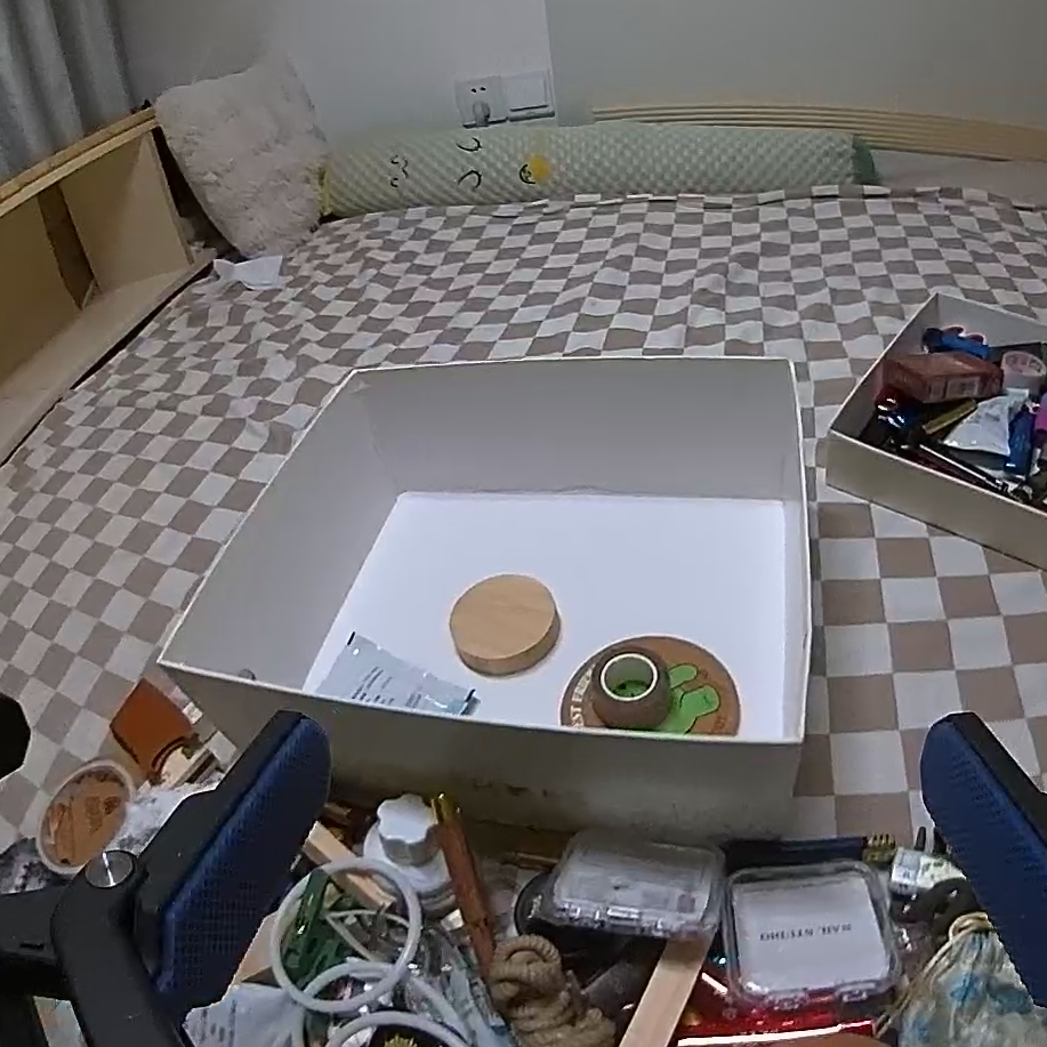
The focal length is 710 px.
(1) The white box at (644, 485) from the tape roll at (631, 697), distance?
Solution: approx. 17.8 cm
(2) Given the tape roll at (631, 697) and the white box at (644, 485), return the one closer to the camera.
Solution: the tape roll
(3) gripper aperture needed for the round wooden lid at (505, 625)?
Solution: approx. 6.6 cm
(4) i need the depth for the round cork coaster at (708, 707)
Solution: approx. 36.8 cm
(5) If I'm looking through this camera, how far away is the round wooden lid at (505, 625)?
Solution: approx. 41.6 cm
